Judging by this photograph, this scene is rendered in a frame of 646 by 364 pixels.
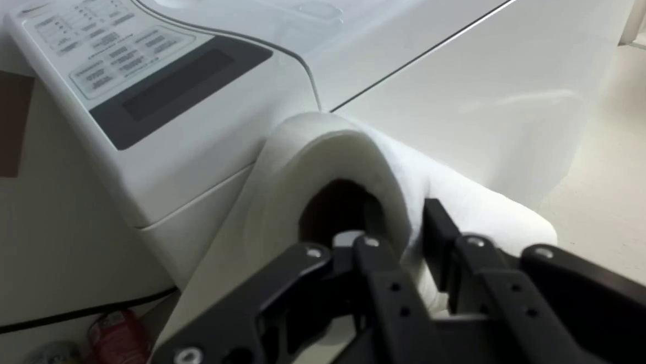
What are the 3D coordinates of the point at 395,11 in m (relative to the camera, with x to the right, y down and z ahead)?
(0.039, -0.092, 0.219)

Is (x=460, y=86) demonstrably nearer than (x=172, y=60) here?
No

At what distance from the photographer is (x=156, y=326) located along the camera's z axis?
61.2 cm

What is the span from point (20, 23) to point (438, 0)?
30.5 centimetres

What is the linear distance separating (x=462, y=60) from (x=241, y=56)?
155 mm

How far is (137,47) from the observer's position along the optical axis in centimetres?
23.6

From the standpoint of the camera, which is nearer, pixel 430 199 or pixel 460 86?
pixel 430 199

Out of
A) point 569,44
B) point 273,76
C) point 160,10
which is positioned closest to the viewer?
point 273,76

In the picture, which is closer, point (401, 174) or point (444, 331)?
point (444, 331)

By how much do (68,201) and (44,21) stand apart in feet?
0.774

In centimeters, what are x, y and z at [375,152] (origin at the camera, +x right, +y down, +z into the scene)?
(2.0, -1.2, 15.7)

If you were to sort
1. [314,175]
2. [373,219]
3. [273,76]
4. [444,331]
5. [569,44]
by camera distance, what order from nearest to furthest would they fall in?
[444,331]
[373,219]
[314,175]
[273,76]
[569,44]

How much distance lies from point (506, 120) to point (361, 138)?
256mm

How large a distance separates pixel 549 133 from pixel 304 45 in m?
0.363

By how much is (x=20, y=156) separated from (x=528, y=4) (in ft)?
1.588

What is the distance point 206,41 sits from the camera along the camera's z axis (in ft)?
0.734

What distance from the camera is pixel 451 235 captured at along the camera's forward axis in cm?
13.5

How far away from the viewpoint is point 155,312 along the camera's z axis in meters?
0.628

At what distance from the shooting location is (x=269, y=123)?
19.0cm

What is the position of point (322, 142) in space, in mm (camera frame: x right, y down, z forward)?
(0, -16, 164)

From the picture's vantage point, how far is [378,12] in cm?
21.6

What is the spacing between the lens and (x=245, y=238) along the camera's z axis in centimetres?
19.1

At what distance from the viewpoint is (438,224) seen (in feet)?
0.470
